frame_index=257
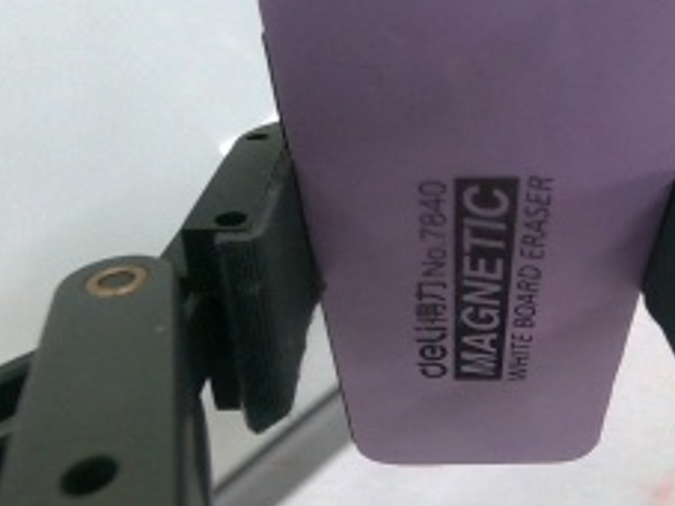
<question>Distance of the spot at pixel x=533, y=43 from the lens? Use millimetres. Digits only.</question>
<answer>77</answer>
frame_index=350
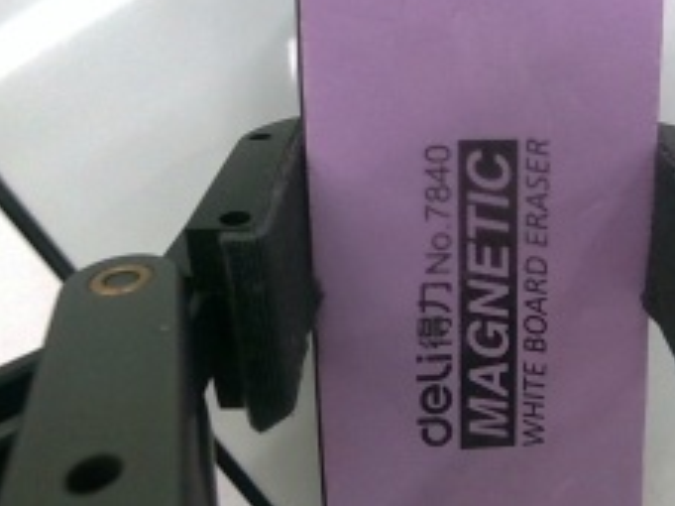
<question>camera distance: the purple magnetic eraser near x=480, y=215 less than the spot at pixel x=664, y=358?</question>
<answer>Yes</answer>
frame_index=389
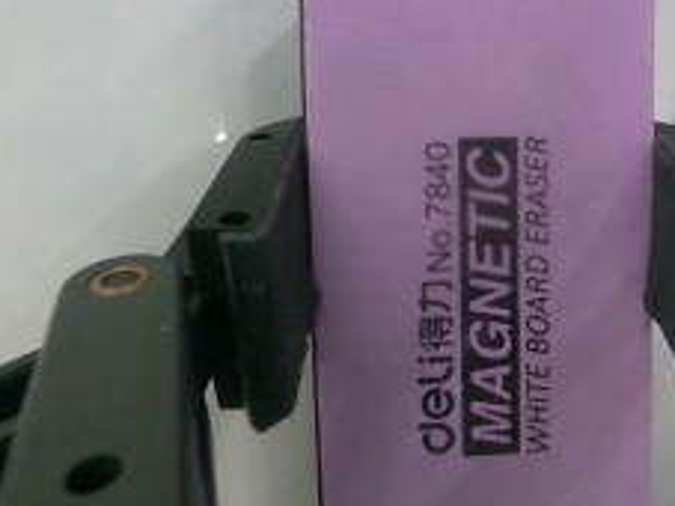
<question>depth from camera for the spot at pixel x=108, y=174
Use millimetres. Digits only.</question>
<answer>162</answer>
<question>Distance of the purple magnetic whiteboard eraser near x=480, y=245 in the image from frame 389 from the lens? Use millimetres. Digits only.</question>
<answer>91</answer>
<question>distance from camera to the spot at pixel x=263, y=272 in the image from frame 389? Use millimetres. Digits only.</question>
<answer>75</answer>
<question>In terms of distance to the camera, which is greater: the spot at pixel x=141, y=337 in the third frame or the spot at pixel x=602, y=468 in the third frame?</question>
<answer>spot at pixel x=602, y=468 in the third frame</answer>
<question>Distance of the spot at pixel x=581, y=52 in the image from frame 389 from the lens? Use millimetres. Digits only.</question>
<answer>87</answer>
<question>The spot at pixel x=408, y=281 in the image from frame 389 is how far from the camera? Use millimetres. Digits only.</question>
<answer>92</answer>
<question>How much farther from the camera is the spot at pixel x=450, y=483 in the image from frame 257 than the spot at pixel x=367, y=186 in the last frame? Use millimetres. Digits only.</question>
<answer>124</answer>
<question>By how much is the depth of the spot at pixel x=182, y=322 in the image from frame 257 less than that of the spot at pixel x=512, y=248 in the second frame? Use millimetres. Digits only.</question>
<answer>21</answer>
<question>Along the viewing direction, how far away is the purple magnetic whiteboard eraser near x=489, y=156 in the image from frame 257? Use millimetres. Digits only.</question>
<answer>88</answer>
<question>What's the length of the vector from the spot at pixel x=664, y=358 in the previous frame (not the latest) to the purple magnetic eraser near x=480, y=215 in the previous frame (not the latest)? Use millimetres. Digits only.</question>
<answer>68</answer>
